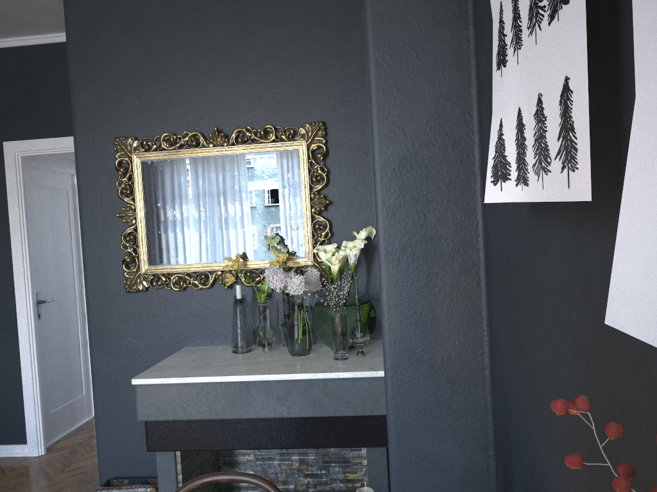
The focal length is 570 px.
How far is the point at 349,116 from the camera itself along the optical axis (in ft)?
8.87

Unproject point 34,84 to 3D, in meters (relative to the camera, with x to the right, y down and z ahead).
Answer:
(-2.09, -1.21, 4.04)

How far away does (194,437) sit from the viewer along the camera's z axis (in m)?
2.24

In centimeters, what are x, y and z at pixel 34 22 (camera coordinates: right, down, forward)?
(-194, -154, 376)

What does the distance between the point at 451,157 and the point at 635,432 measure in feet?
3.43

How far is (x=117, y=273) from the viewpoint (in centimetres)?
285

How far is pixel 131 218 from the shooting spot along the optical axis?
9.19ft

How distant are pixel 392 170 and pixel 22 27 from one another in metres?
3.42

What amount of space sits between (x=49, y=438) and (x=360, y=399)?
10.7 ft

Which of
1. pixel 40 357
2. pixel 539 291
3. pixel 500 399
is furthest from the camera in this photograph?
pixel 40 357

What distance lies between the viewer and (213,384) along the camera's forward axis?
7.22ft

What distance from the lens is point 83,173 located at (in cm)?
285

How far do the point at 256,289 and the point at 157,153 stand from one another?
82 cm

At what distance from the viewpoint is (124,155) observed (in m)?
2.79

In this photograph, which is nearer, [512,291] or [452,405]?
[512,291]

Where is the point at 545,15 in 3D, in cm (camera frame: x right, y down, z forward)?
(23, -25, 60)

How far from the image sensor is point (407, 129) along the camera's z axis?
63.0 inches

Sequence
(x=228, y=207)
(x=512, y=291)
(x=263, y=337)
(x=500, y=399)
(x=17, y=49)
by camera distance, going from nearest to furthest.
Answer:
(x=512, y=291) < (x=500, y=399) < (x=263, y=337) < (x=228, y=207) < (x=17, y=49)

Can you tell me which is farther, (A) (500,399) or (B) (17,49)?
(B) (17,49)

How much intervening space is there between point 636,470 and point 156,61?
2.72 meters

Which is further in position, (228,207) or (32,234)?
(32,234)

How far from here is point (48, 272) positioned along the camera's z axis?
4.47m

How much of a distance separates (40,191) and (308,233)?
2769 millimetres
